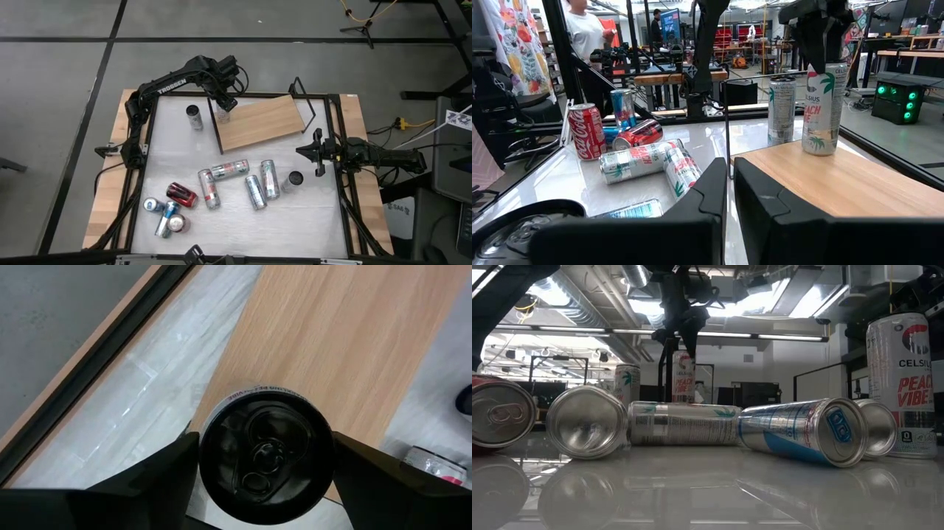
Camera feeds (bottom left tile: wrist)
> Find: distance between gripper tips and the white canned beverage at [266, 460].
17 millimeters
